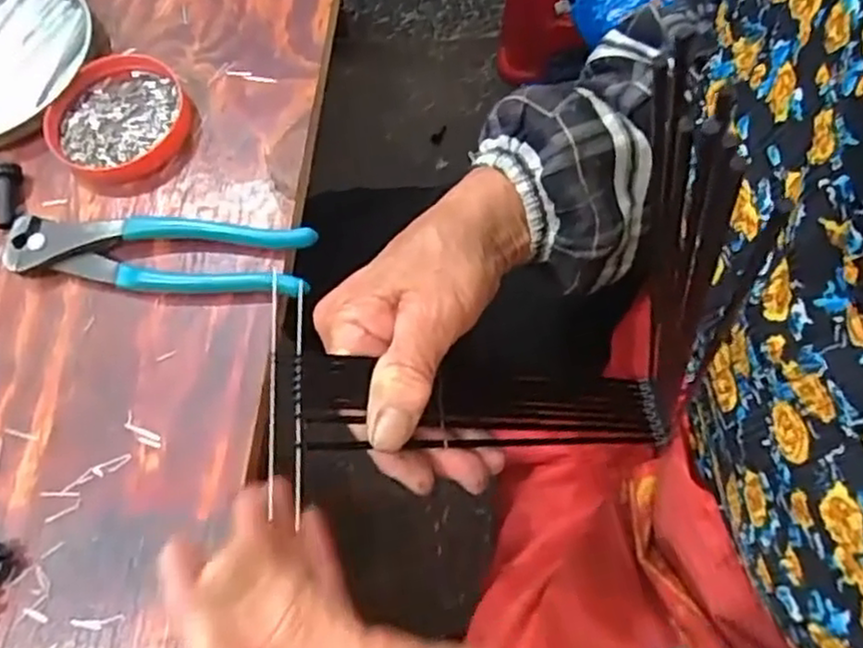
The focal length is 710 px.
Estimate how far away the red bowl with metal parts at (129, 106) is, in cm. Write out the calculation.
Edge pixels: (174, 74), (74, 175)
True size parallel to the image plane ~ 8.4 cm
Size in the image = sqrt((174 - 74)**2 + (175 - 74)**2) = 142 px
Depth = focal length * true size / size in the image = 710 * 8.4 / 142 = 42.0 cm
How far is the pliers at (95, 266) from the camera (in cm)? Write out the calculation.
Edge pixels: (8, 235), (315, 243)
True size parallel to the image plane ~ 16.3 cm
Size in the image = sqrt((315 - 8)**2 + (243 - 235)**2) = 307 px
Depth = focal length * true size / size in the image = 710 * 16.3 / 307 = 37.7 cm
